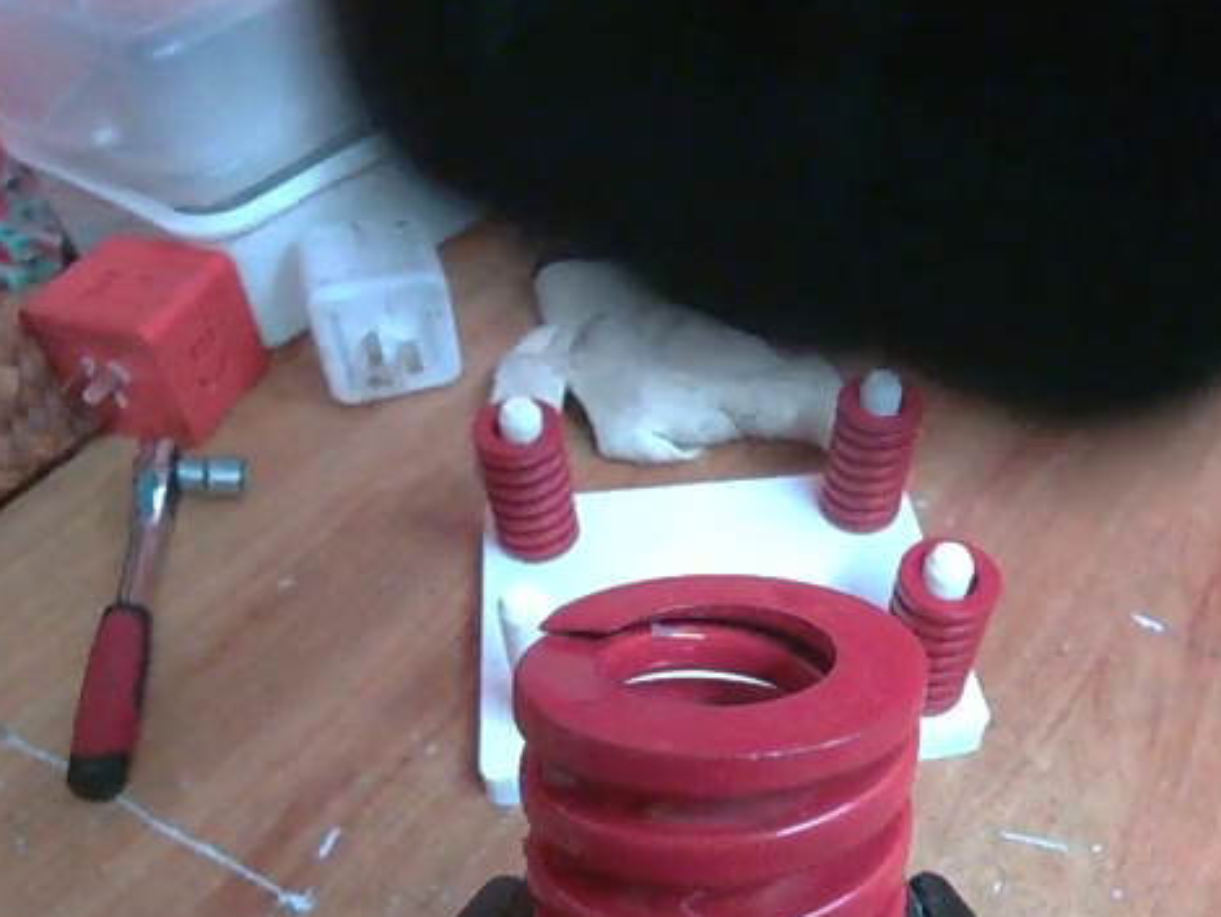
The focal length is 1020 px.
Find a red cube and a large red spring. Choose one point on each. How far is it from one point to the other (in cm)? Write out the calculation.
Red cube: pixel (141, 326), depth ≈ 37.8 cm
Large red spring: pixel (720, 723), depth ≈ 6.1 cm
Gap in the image plane ≈ 23.7 cm
Depth gap = 37.8 - 6.1 = 31.7 cm
Straight-line distance = sqrt(gap in the image plane^2 + depth gap^2) = sqrt(23.7^2 + 31.7^2) = 39.6 cm
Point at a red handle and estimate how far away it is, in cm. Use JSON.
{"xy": [113, 681], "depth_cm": 31.9}
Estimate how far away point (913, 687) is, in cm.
6.6
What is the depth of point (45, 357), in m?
0.390
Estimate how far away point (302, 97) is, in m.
0.419
